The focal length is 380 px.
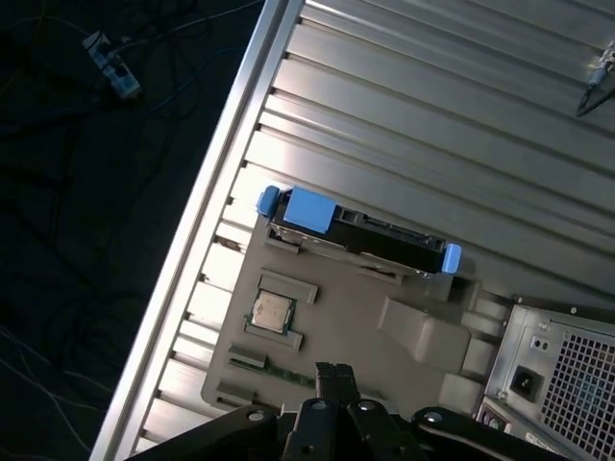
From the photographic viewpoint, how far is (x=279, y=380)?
1.174 ft

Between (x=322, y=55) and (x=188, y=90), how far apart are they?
93.9 centimetres

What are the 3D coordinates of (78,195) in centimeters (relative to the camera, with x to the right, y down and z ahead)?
(-70.3, -12.3, 115.5)

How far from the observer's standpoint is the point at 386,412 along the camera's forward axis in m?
0.11

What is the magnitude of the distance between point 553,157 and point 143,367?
45.8cm

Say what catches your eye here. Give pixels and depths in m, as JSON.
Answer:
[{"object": "processor chip", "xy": [274, 309], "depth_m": 0.353}, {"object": "disk", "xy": [375, 239], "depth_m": 0.219}, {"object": "memory stick", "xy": [280, 369], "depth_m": 0.357}, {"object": "grey holder plate", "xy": [346, 318], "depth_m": 0.363}]

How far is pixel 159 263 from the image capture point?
1.16 metres

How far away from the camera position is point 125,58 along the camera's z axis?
1.19 m

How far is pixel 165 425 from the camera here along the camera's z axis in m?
0.36

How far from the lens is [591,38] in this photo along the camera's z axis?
0.39 m

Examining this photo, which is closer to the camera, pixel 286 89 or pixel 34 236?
pixel 286 89

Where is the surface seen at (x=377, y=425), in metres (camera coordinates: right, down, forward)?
(0.018, 0.050, 0.100)

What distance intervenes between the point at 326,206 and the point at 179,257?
20.8 cm

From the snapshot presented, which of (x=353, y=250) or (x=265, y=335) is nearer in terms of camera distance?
(x=353, y=250)

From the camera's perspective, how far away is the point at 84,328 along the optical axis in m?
1.15

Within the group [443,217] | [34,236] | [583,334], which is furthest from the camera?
[34,236]

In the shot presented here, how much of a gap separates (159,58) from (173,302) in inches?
42.99

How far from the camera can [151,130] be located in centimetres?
117.8
